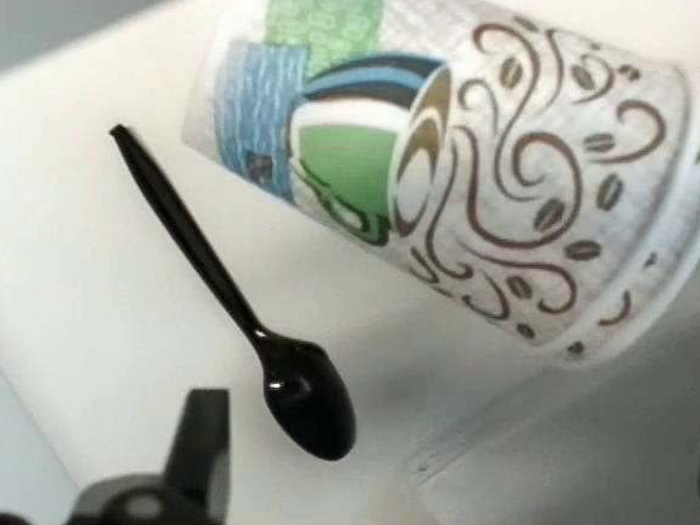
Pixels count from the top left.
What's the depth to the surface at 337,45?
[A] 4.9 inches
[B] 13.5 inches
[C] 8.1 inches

C

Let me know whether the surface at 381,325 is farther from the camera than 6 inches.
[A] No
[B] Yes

B

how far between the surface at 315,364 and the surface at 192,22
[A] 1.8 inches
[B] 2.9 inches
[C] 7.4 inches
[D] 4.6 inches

D

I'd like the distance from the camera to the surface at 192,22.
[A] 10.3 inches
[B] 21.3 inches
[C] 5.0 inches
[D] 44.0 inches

A

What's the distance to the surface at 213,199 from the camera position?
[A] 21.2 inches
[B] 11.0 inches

B

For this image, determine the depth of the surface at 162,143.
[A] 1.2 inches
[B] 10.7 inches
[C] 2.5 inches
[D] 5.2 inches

B

